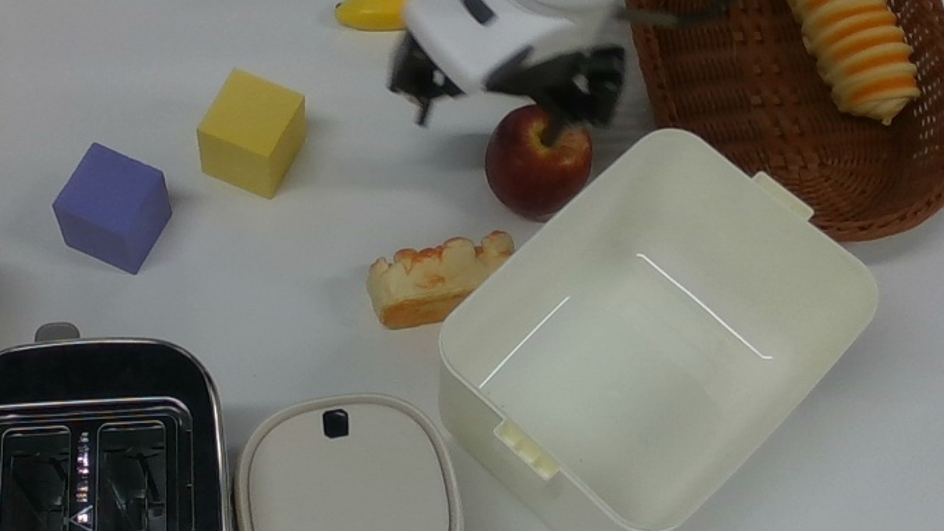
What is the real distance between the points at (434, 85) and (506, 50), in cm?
15.3
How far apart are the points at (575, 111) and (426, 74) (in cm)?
10.4
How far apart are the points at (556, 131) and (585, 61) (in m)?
0.075
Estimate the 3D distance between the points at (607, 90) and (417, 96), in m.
0.126
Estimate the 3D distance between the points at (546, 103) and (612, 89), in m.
0.043
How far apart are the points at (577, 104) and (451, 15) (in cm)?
18.9
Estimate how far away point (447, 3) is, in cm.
67.7
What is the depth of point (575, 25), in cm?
67.9
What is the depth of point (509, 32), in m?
0.670
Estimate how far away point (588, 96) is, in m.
0.835
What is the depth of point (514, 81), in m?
0.750
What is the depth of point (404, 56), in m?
0.798
